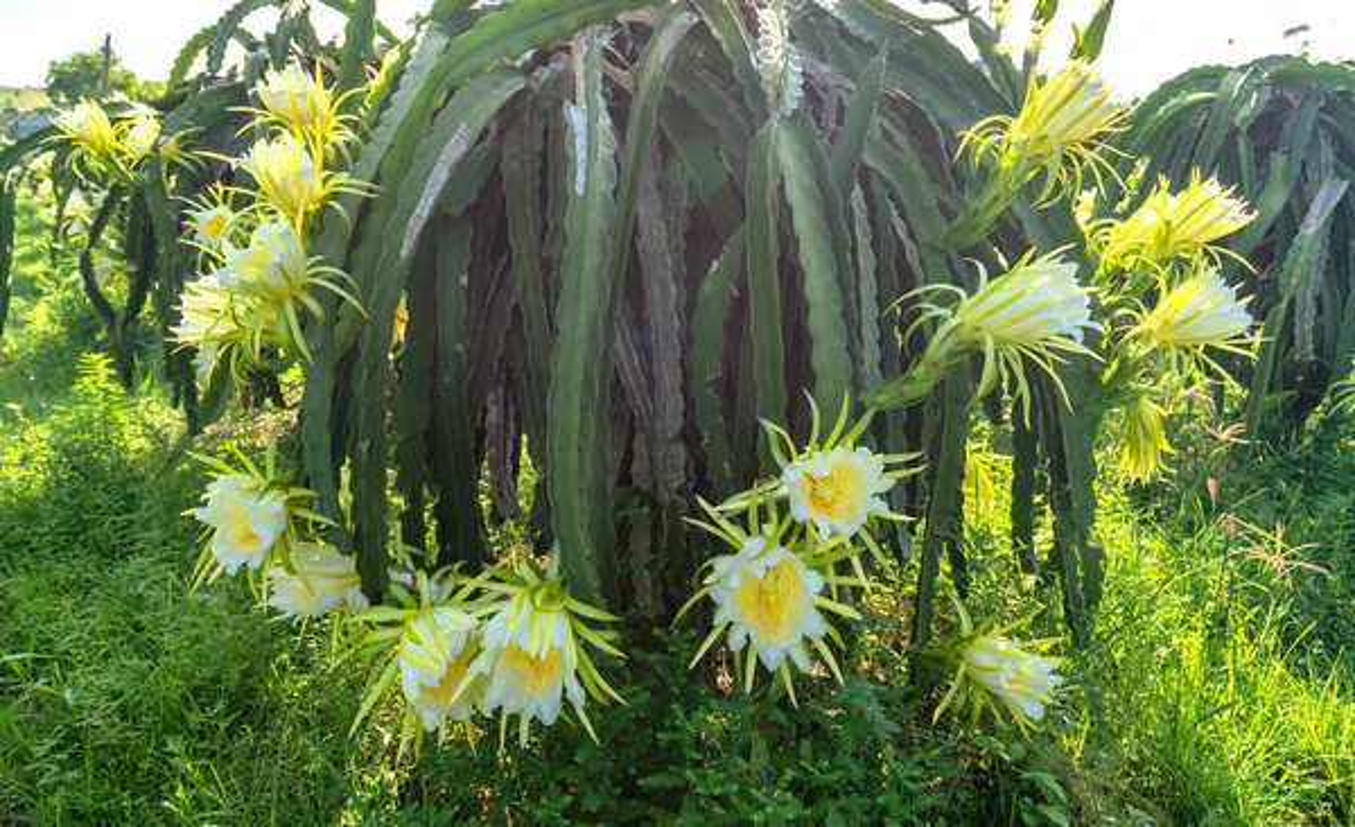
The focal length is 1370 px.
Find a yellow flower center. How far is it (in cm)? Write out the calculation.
Pixel: (771, 599)
Edges: (753, 633), (793, 561)
Size in pixels = √((793 - 753)² + (633 - 561)²) = 82 px
True size ≈ 8.7 cm
Distance = focal length · true size / size in pixels = 1370 · 8.7 / 82 = 145.4 cm
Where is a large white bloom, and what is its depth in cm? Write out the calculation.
Pixel: (1175, 224)
Edges: (1100, 249), (1245, 202)
Size in pixels = √((1245 - 1100)² + (249 - 202)²) = 152 px
True size ≈ 19.1 cm
Distance = focal length · true size / size in pixels = 1370 · 19.1 / 152 = 172.2 cm
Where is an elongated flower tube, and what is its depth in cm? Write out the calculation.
Pixel: (999, 331)
Edges: (863, 398), (1085, 290)
Size in pixels = √((1085 - 863)² + (398 - 290)²) = 247 px
True size ≈ 26.0 cm
Distance = focal length · true size / size in pixels = 1370 · 26.0 / 247 = 144.2 cm
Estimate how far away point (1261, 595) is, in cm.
254.8
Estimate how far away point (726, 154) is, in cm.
173.6
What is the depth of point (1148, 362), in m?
1.689
